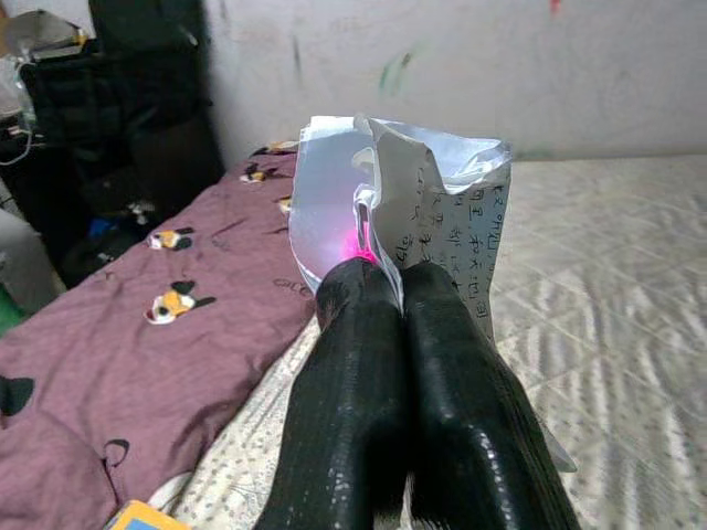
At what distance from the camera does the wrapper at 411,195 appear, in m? 0.111m.
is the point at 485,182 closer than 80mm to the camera Nope.
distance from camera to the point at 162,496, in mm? 505mm.
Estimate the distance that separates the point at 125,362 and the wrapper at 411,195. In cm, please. 73.2cm.
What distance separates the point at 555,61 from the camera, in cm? 108.7cm.
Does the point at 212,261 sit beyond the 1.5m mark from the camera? Nope.
